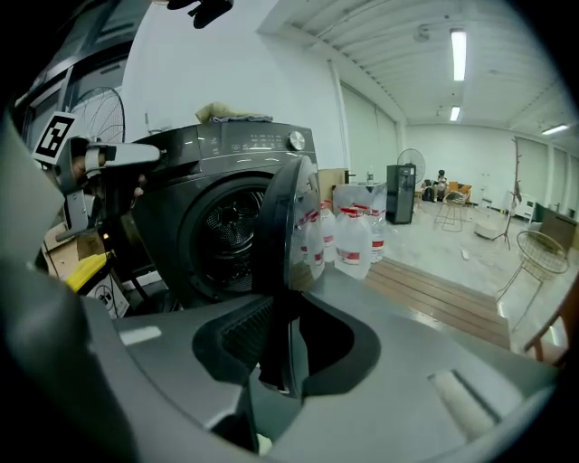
which of point 389,292 and point 184,212 does the camera see from farther away
Answer: Point 389,292.
From where the camera stands, is point 402,211 or point 179,155 closer?
Answer: Point 179,155.
I need the actual distance from point 184,212 to point 402,211, not the on-screen one.
Answer: Approximately 2.64m.
What distance is point 317,140 from the camera at?
Answer: Approximately 1.39m.
camera distance: point 346,191 less than point 412,195? (Y/N)
Answer: Y.
Estimate the real-world distance between point 346,191 and point 317,140.
Answer: Approximately 0.69m.
